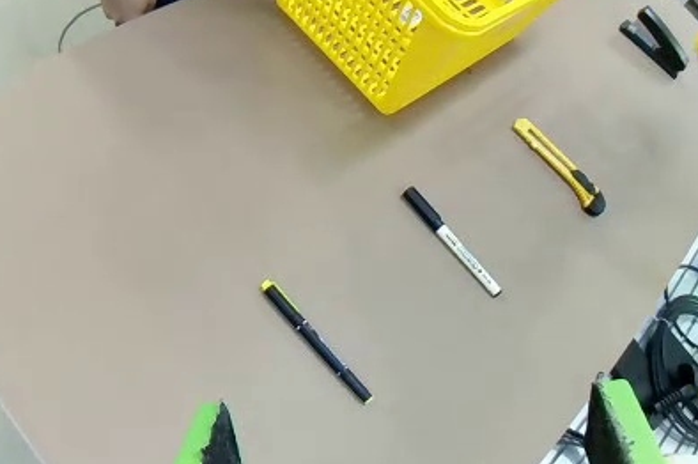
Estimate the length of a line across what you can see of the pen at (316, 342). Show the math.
Real size: about 13.3 cm
Endpoints: (263, 282), (367, 400)
Apparent size = sqrt((367 - 263)^2 + (400 - 282)^2) = 157 px
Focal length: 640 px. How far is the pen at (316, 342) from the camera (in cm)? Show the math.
Depth = focal length * real size / apparent size = 640 * 13.3 / 157 = 54.2 cm
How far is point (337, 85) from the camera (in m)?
0.672
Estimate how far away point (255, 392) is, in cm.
49.8
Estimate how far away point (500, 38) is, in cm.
69.2
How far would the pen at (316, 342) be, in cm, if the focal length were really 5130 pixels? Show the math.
Depth = focal length * real size / apparent size = 5130 * 13.3 / 157 = 434.6 cm
